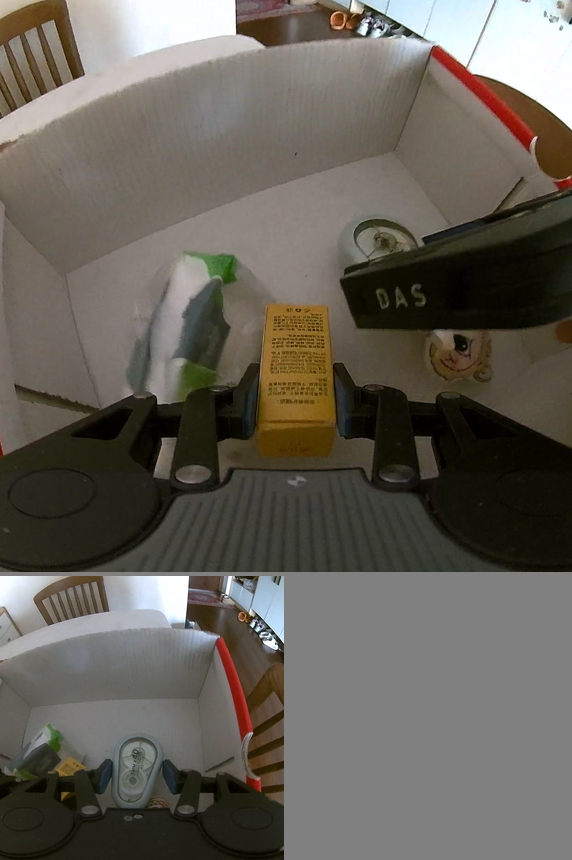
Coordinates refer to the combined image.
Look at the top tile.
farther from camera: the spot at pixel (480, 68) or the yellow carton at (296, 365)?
spot at pixel (480, 68)
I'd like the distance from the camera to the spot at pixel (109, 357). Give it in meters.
0.191
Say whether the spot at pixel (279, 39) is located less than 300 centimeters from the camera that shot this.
yes
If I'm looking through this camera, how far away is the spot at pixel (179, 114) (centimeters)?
16.2
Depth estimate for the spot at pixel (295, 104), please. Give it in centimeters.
19.1
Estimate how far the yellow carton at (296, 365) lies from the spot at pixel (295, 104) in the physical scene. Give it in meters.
0.151
